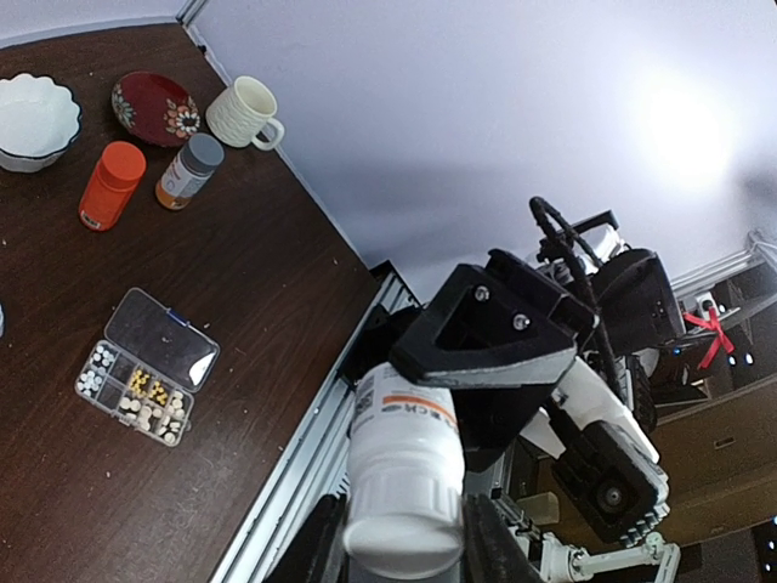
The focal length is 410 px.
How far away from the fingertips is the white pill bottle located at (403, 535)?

14 mm.

